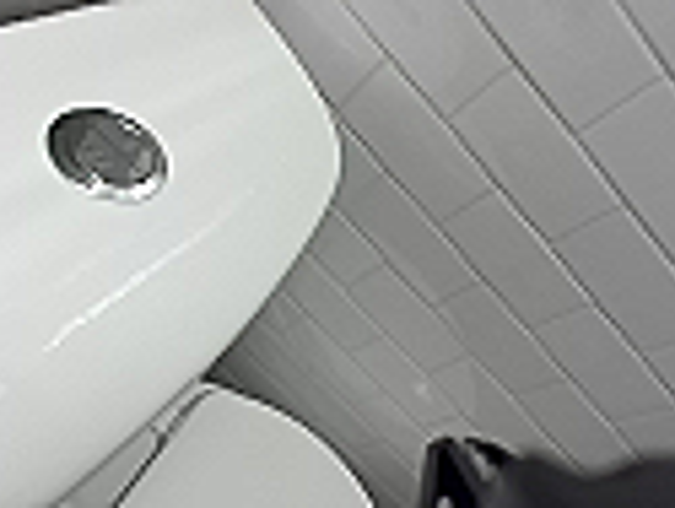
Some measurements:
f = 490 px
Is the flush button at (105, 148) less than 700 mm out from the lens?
yes

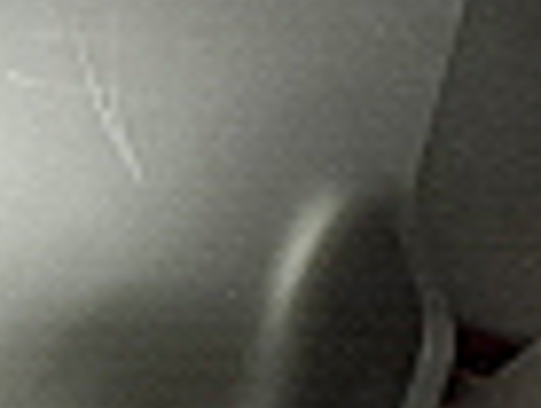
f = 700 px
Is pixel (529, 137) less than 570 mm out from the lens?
yes

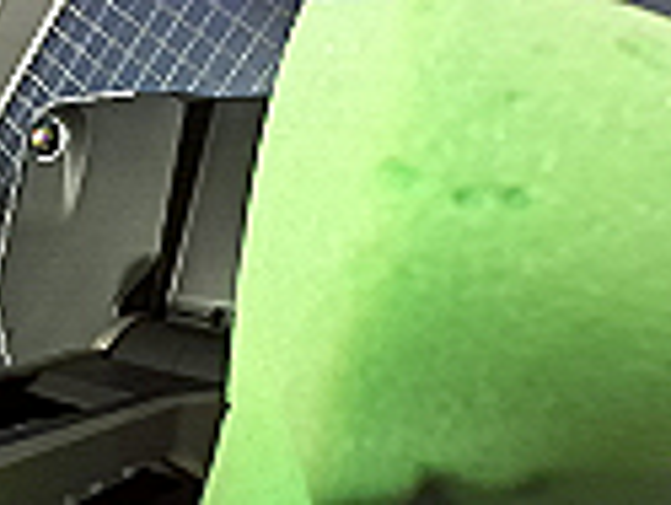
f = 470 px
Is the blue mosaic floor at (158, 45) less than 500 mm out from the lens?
no

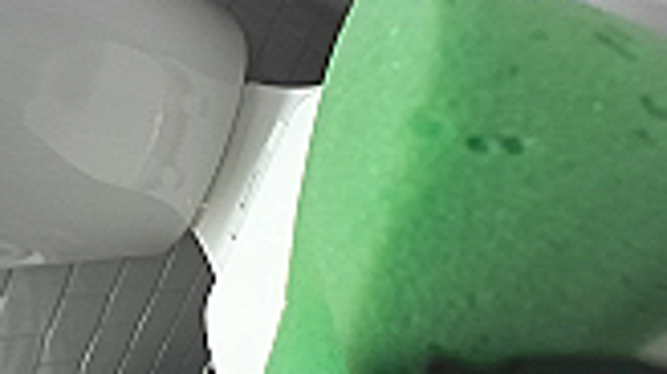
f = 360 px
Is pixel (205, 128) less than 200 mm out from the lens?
no

